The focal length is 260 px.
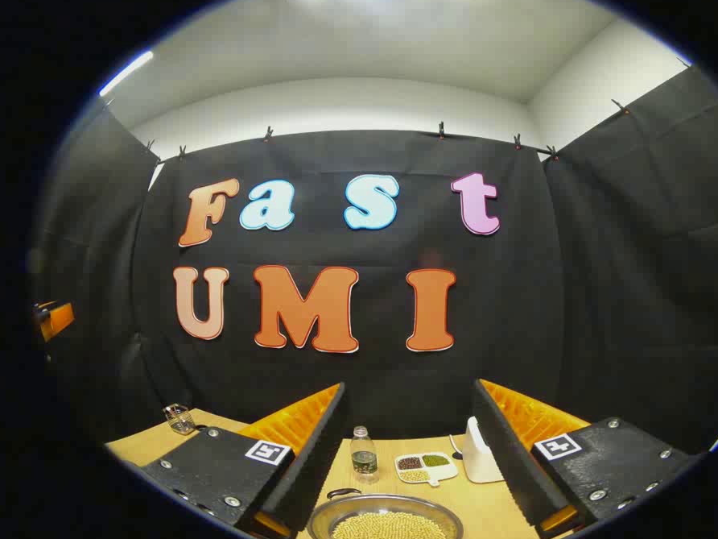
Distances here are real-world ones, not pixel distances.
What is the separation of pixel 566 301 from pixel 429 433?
774mm

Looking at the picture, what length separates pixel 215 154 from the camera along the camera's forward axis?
1.073m

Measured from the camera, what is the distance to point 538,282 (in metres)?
0.804

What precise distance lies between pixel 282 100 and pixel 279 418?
2304 millimetres

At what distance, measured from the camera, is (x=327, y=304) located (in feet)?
2.729

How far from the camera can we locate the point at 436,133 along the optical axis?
39.22 inches

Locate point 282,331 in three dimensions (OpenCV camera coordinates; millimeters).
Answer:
(-266, 235, 832)

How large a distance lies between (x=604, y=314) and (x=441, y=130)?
110.6 centimetres

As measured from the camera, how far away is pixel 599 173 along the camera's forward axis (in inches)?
23.33

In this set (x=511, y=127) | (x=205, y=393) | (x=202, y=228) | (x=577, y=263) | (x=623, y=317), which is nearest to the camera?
(x=623, y=317)

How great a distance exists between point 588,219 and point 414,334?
0.832 m

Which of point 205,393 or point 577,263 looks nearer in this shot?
point 577,263

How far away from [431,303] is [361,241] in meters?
0.336

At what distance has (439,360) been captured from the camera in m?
0.792

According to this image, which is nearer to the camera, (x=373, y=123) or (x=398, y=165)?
(x=398, y=165)

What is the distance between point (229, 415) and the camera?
787 mm

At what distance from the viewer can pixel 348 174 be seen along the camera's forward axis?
95.9 cm

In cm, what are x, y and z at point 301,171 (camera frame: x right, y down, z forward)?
(-25.4, -45.7, 98.6)

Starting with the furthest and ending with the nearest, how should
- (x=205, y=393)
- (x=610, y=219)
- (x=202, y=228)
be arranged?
(x=202, y=228), (x=205, y=393), (x=610, y=219)

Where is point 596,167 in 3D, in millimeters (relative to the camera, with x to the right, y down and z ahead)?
(899, -479, 604)

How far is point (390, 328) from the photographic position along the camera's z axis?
0.821m

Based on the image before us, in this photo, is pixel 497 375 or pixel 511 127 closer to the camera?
pixel 497 375

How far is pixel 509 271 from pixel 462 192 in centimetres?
38.8
